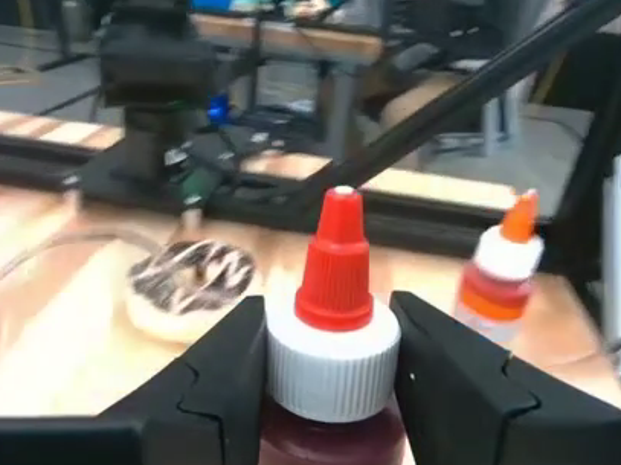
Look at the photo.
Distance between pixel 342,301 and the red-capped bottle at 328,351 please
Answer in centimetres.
About 0.9 centimetres, straight-line.
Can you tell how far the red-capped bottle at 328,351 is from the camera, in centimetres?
I'd estimate 8.7 centimetres.
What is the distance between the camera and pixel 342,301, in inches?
Approximately 3.5 inches.
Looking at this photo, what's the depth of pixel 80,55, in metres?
Pixel 80,55 sits about 4.346 metres away.
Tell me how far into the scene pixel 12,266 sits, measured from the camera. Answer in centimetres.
Estimated at 34.0 centimetres.
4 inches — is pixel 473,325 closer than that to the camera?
No.
